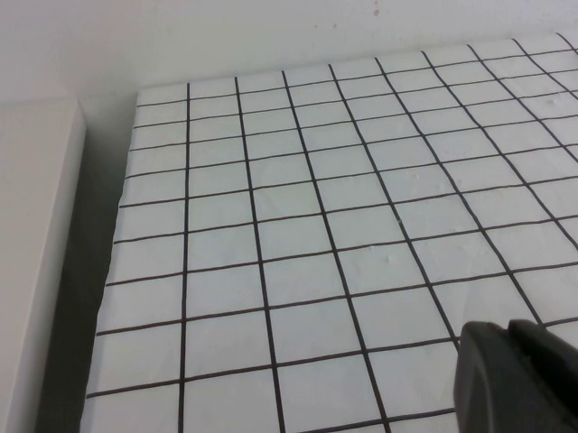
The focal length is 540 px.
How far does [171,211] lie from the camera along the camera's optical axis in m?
0.398

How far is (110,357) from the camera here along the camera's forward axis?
30.1cm

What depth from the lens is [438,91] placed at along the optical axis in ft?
1.635

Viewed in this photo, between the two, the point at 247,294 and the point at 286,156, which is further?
the point at 286,156

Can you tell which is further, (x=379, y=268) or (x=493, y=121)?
(x=493, y=121)

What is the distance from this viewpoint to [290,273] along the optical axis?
0.339 m

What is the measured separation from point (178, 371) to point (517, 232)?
22.6 centimetres

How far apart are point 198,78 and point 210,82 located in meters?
0.015

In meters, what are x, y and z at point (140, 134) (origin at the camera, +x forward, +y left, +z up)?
(0.488, 0.135, 0.075)

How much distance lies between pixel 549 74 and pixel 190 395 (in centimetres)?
43.1

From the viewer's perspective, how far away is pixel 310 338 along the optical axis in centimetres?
29.9

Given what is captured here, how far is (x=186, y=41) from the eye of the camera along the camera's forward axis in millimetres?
531

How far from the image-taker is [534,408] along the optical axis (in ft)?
0.270

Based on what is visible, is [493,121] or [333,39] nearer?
[493,121]

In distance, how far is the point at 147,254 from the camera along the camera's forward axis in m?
0.364

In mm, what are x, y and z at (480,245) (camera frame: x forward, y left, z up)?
(343, -120, -17)

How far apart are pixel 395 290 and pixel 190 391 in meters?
0.129

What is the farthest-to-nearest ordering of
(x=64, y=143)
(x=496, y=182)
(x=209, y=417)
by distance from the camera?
(x=64, y=143) > (x=496, y=182) > (x=209, y=417)

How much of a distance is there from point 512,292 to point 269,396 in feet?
0.494

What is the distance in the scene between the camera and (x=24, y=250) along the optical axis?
0.381 meters

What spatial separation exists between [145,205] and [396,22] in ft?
1.044

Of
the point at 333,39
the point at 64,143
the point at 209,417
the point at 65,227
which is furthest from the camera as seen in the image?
the point at 333,39

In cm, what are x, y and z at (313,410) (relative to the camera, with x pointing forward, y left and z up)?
(26.6, -1.1, -9.4)
